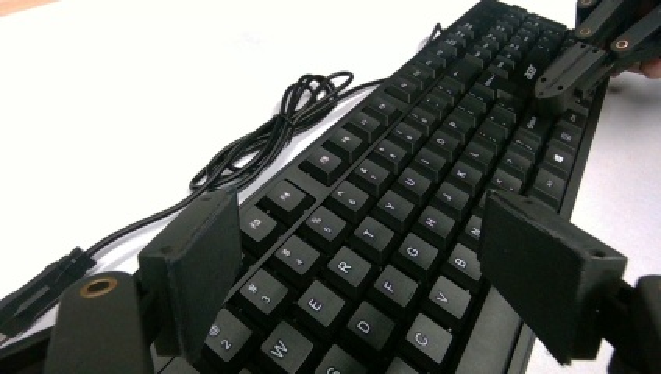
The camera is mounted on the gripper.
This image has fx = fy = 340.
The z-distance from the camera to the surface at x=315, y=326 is 121 mm.
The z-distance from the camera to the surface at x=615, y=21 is 206 mm.
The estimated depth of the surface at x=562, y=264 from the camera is 67 mm.
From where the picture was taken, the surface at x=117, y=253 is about 150 mm away.
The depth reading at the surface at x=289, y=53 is 267 mm.
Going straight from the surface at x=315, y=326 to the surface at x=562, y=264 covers 82 mm.
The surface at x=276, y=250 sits 139 mm from the camera.
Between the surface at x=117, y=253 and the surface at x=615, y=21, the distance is 304 mm.
